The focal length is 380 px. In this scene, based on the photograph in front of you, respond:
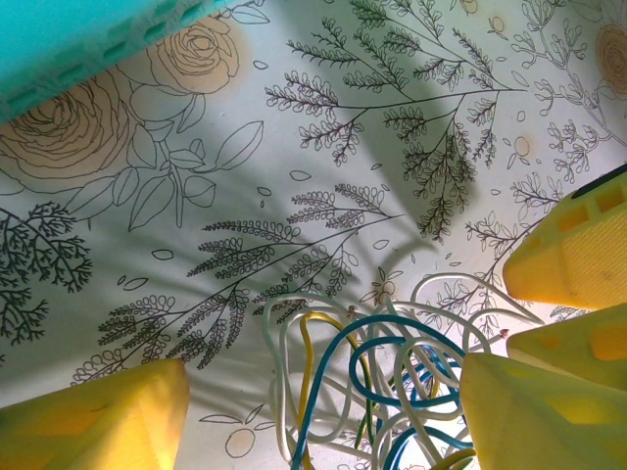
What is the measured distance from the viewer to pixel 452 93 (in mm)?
152

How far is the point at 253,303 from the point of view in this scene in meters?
0.114

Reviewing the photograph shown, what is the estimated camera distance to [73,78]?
89 mm

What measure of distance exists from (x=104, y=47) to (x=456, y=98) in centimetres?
12.5

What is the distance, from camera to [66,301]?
95 millimetres

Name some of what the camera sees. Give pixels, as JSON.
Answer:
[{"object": "tangled cables", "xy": [372, 383]}]

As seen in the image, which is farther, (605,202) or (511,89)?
(511,89)

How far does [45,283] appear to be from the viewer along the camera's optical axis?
0.093m

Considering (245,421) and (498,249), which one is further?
(498,249)

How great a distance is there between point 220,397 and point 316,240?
54 mm

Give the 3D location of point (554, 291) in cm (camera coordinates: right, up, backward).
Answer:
(8.2, -1.9, -13.2)

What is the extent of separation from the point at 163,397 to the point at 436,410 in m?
0.098

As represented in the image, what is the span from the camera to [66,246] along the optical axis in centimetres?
9.5

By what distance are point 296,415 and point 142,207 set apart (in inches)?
2.99

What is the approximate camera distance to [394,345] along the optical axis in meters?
0.131

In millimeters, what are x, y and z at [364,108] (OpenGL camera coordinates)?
(17, 45, -135)

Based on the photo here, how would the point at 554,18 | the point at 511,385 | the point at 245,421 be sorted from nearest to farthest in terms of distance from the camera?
1. the point at 511,385
2. the point at 245,421
3. the point at 554,18

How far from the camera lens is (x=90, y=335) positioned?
3.78 inches
